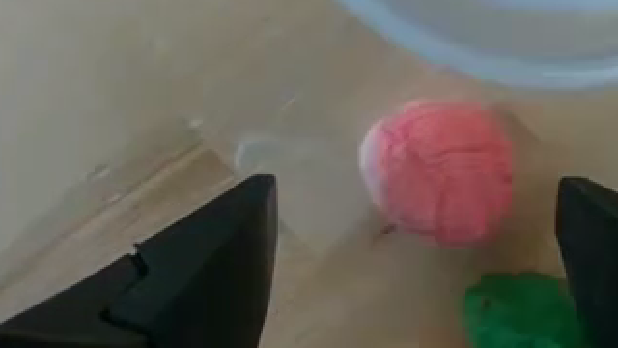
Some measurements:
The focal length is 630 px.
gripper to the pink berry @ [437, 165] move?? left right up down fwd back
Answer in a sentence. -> That's 0.4cm right, 0.3cm up and 0.8cm forward.
